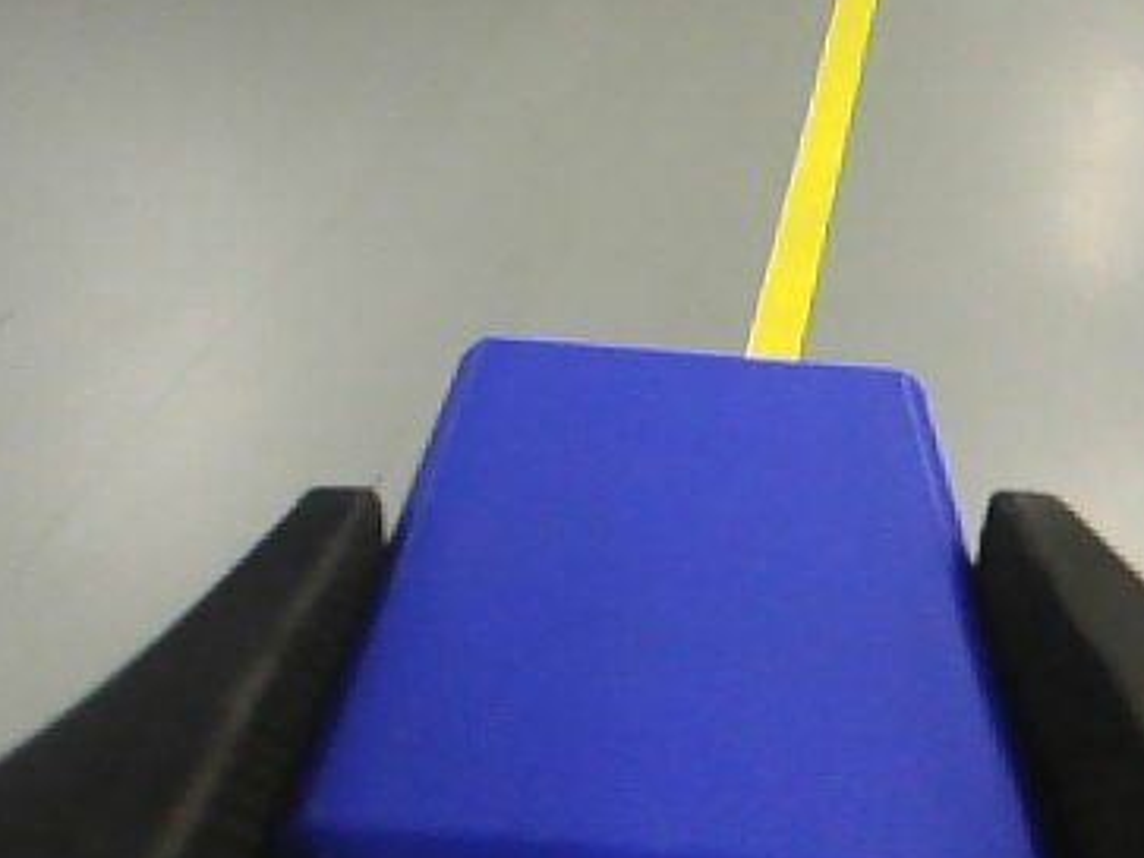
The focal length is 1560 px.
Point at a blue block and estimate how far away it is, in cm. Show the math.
Position in the image: (666, 758)
Endpoints: (360, 667), (995, 714)
Span in pixels = √((995 − 360)² + (714 − 667)²) = 637 px
True span ≈ 4.9 cm
Distance = focal length × true span / span in pixels = 1560 × 4.9 / 637 = 12.0 cm
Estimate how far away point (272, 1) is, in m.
2.092
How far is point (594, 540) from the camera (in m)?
0.137
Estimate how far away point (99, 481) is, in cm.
142.3
